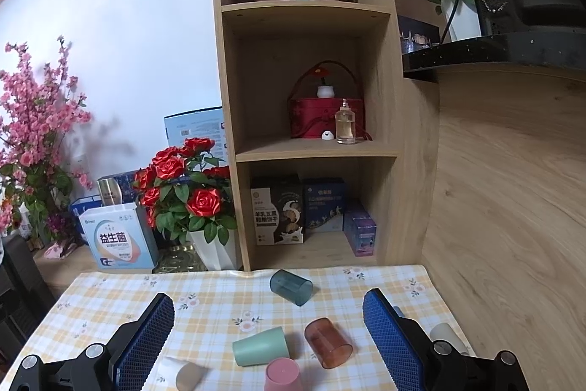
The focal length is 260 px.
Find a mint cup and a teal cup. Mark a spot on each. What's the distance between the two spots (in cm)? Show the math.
Mint cup: pixel (261, 346), depth ~ 46.4 cm
Teal cup: pixel (291, 287), depth ~ 62.0 cm
Difference in the image plane ~ 10.8 cm
Depth difference = 62.0 - 46.4 = 15.6 cm
Total distance = sqrt(difference in the image plane**2 + depth difference**2) = sqrt(10.8**2 + 15.6**2) = 19.0 cm
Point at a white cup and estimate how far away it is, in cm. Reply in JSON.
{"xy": [182, 373], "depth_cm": 41.1}
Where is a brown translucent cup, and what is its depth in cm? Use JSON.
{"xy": [328, 342], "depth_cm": 44.9}
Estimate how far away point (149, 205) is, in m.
0.60
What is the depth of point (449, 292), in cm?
54.7
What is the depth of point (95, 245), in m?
0.83
